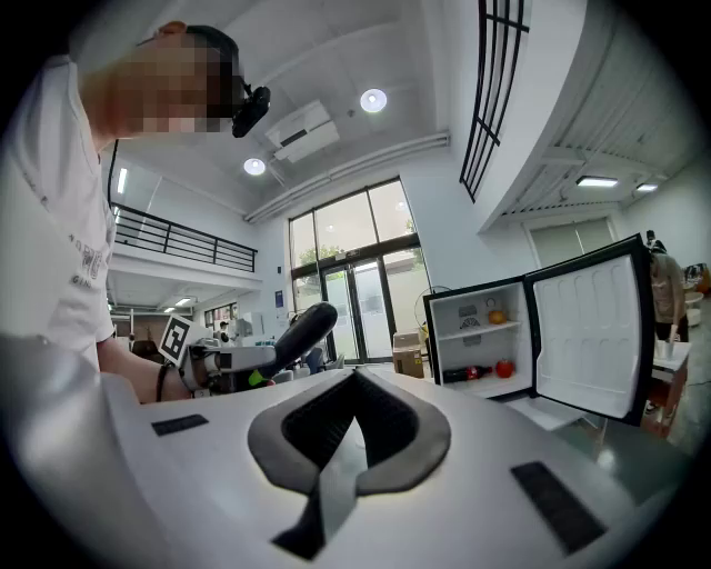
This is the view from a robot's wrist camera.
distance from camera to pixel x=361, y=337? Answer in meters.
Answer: 3.87
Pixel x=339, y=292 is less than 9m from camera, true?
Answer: Yes
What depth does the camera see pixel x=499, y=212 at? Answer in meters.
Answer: 2.15
